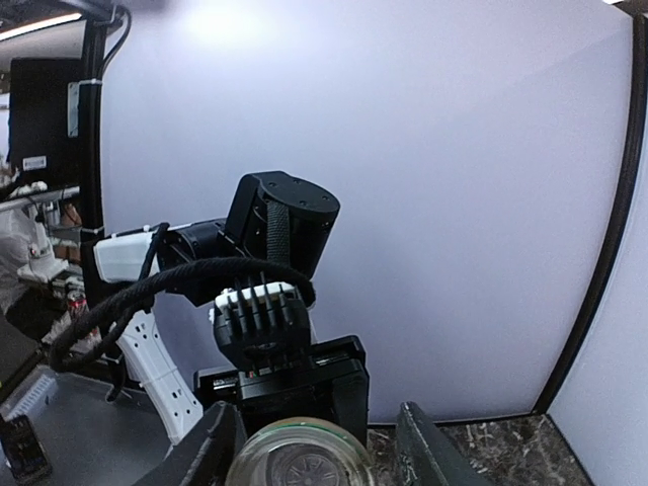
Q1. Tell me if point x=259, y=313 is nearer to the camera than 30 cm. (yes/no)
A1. yes

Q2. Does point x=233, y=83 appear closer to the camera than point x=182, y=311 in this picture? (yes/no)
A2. yes

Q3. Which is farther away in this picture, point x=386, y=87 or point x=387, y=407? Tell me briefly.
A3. That would be point x=387, y=407.

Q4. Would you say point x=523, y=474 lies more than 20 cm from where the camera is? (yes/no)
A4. yes

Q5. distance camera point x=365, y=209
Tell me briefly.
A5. Roughly 53.6 cm.

